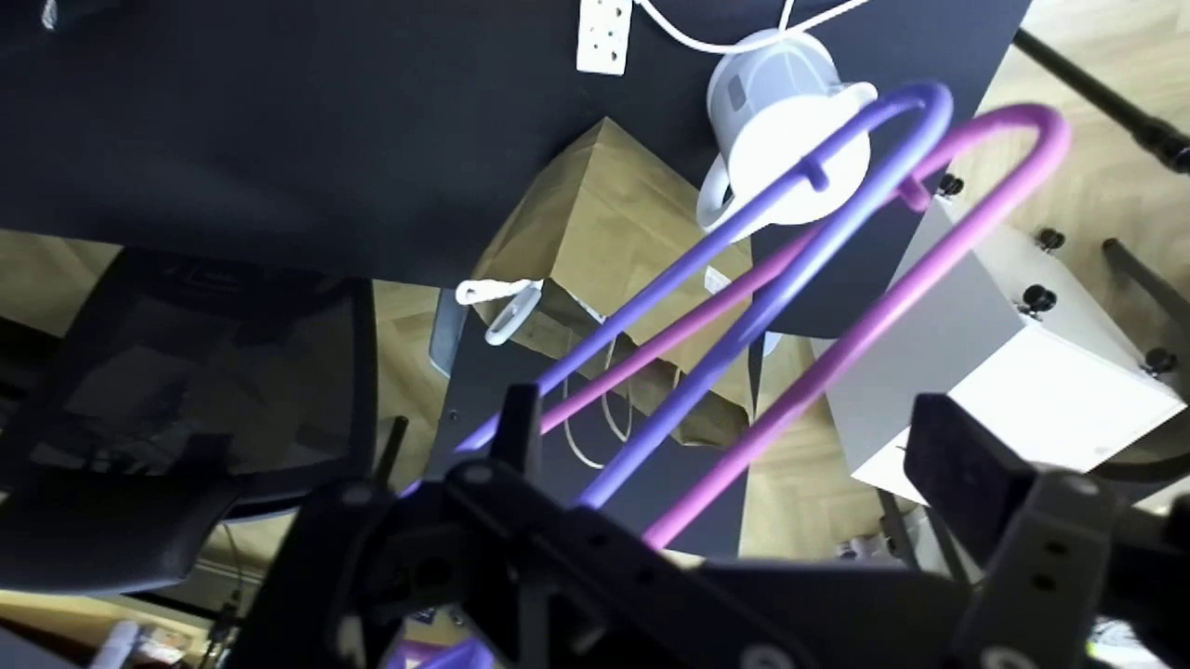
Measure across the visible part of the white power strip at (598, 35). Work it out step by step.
Real size ~ 5.0 cm
Endpoints: (578, 34), (627, 38)
Apparent size = sqrt((627 - 578)**2 + (38 - 34)**2) = 49 px
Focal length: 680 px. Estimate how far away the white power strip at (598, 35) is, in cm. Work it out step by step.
Distance = focal length * real size / apparent size = 680 * 5.0 / 49 = 69.4 cm
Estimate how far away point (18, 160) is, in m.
0.830
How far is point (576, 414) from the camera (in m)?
0.934
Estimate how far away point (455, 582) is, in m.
0.116
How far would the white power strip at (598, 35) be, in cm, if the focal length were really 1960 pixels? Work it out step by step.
Distance = focal length * real size / apparent size = 1960 * 5.0 / 49 = 200.0 cm
